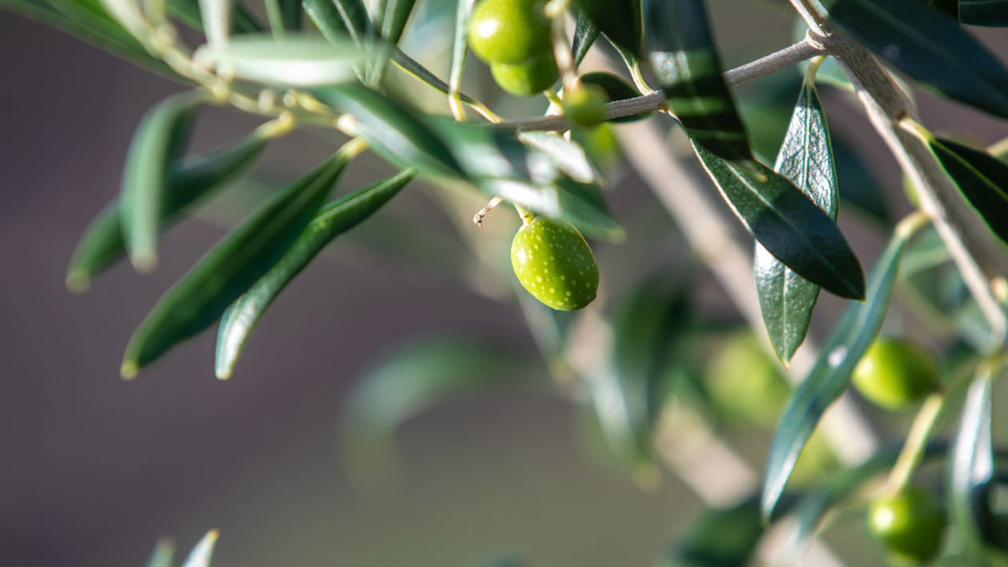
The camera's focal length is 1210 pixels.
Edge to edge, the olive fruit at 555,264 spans 0.7 inches.
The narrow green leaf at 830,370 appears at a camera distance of 9.7 inches.
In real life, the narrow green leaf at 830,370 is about 2.5 inches long.
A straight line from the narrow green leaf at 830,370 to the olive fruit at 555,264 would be 3.0 inches long.
